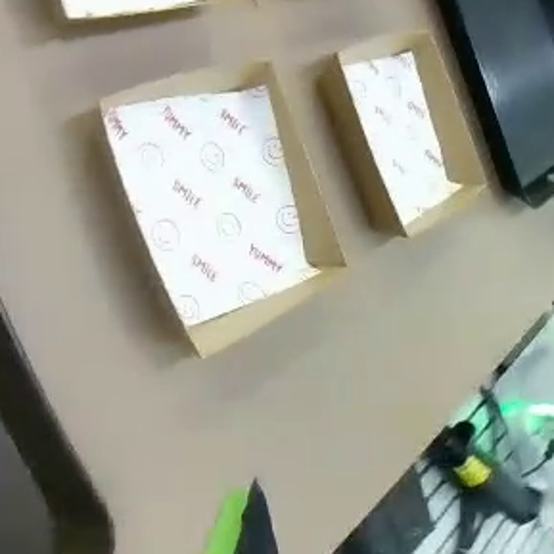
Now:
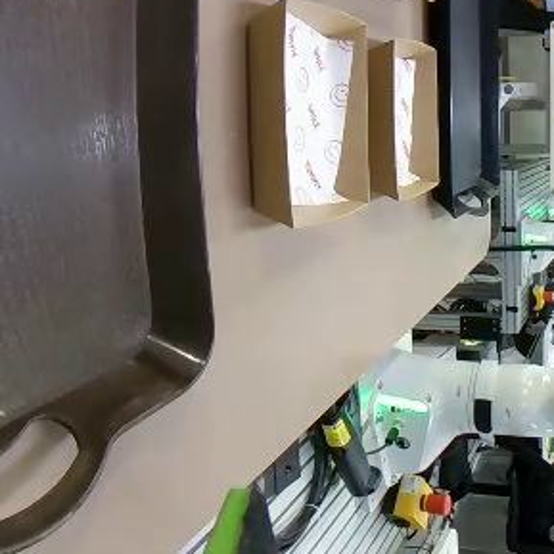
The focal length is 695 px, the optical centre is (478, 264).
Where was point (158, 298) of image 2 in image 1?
[44, 496]
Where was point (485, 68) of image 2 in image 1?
[552, 10]
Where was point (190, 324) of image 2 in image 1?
[82, 518]
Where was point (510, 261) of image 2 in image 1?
out of view
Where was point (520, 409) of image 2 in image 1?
out of view
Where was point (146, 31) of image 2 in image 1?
out of view
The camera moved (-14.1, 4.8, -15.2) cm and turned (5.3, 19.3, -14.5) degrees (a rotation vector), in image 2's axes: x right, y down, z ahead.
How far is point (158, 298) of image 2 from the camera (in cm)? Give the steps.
Same point in image 1: (44, 496)
Lens distortion: too large to triangulate
Depth by eye ≈ 32.7 cm
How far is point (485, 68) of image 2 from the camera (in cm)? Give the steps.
Same point in image 1: (552, 10)
Lens distortion: too large to triangulate
Depth by eye ≈ 99.7 cm
